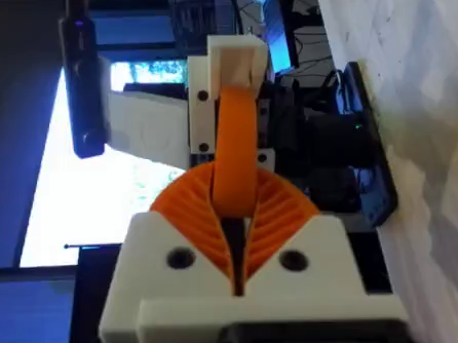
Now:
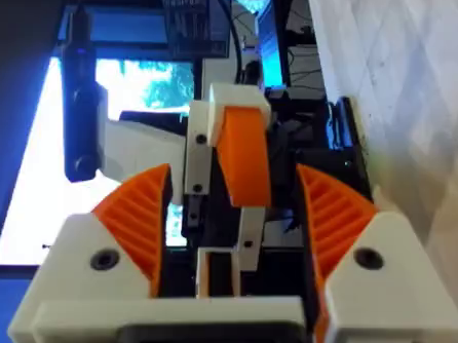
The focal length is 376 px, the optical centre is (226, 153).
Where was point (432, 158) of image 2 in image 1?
[445, 104]
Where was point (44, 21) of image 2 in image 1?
[53, 28]
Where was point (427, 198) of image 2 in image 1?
[442, 146]
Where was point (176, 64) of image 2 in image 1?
[184, 62]
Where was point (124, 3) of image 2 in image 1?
[130, 5]
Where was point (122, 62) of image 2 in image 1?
[132, 66]
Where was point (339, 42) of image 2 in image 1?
[344, 8]
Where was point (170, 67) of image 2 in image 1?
[181, 69]
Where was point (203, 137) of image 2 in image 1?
[205, 92]
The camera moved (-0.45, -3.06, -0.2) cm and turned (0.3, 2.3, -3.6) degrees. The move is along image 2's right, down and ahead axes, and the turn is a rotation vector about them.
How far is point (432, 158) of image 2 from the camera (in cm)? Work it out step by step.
In image 1: (445, 104)
Lens distortion: small
With the camera's turn undone = (445, 104) rotated by (-0.3, -2.3, 3.6) degrees = (428, 120)
Parallax in y = 120 - 158 = -38 px
Pixels from centre = 120 - 153 = -33 px
Depth = (focal length × move down - pixels from centre × move ahead) / parallax = (376 × (-3.06) - (-33) × (-0.2)) / (-38) = (-1150.56 - 6.6) / (-38) = -1157.16 / (-38) = 30.5 cm
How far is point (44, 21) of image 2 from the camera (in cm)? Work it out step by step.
In image 1: (53, 28)
Lens distortion: small
With the camera's turn undone = (53, 28) rotated by (-0.3, -2.3, 3.6) degrees = (43, 17)
Parallax in y = 17 - 21 = -4 px, too small to triangulate
Estimated depth ≈ 300.9 cm
